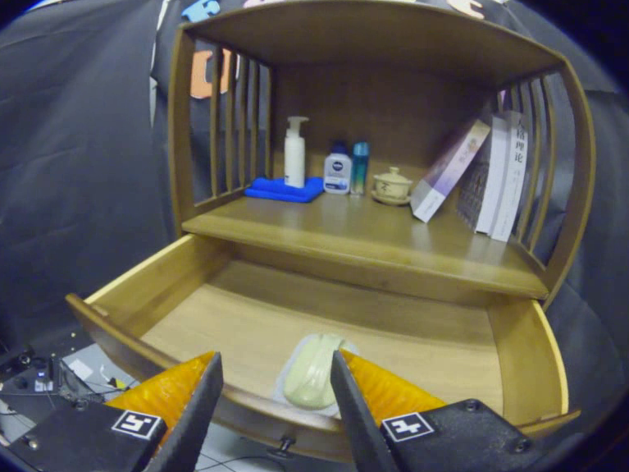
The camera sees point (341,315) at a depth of 36 cm.
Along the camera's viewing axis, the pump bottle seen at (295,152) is 54 cm out.
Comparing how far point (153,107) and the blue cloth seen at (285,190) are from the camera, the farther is point (153,107).
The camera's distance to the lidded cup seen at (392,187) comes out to 50 cm.
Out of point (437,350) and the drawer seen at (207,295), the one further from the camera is the drawer seen at (207,295).
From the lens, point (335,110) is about 55 cm away.
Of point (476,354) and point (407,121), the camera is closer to point (476,354).
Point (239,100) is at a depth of 47 cm.
